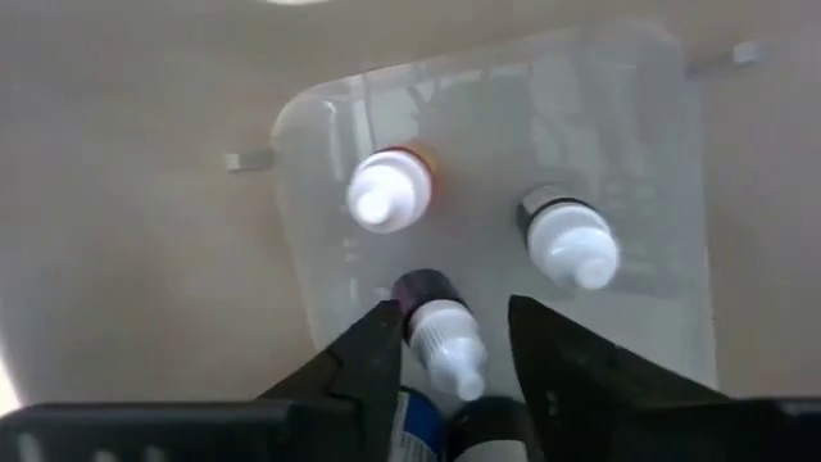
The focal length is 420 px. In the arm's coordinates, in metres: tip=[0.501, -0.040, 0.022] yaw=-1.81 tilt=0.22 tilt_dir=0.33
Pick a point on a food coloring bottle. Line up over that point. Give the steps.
Food coloring bottle: pixel (443, 339)
Spot straight below the gripper: (452, 307)
Error right in the picture ~ 0.000 m
Error up in the picture ~ 0.002 m
Picture right, in the arm's axes = (cos(yaw), sin(yaw)) = (cos(-1.81), sin(-1.81)) = (-0.237, -0.972)
Picture up, in the arm's axes = (-sin(yaw), cos(yaw)) = (0.972, -0.237)
Move = error right * picture right + error up * picture up = 0.000 * (-0.237, -0.972) + 0.002 * (0.972, -0.237) = (0.002, 0.000) m
New position = tip + move = (0.501, -0.040) + (0.002, 0.000) = (0.503, -0.040) m
Length of the move = sqrt(0.002**2 + 0.000**2) = 0.002 m
Already lined up (within 0.02 m)? 0.002 < 0.02, so yes
